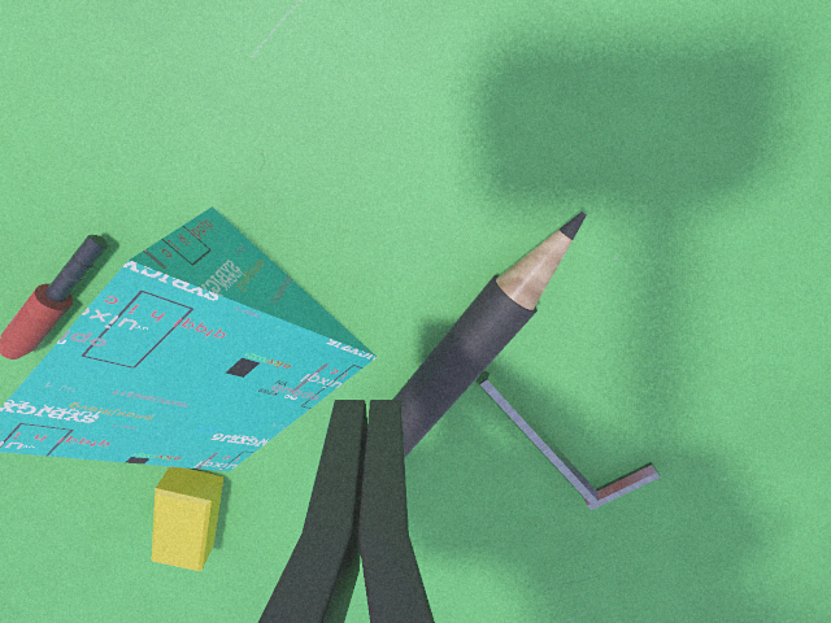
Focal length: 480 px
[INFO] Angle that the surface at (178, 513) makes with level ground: 0°
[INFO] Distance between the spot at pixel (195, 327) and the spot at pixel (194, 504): 10 centimetres
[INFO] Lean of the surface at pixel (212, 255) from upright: 0°
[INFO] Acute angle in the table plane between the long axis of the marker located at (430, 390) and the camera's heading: 30°
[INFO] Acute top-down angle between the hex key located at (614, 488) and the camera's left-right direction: 50°
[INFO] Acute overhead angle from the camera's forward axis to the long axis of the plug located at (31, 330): 43°
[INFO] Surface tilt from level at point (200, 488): 90°
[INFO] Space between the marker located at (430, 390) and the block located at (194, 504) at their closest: 5 centimetres
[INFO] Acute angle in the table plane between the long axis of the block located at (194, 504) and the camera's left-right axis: 74°
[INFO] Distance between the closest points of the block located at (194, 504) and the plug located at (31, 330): 7 centimetres
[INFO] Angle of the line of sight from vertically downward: 28°
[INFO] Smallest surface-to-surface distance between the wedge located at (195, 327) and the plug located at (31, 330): 1 centimetre
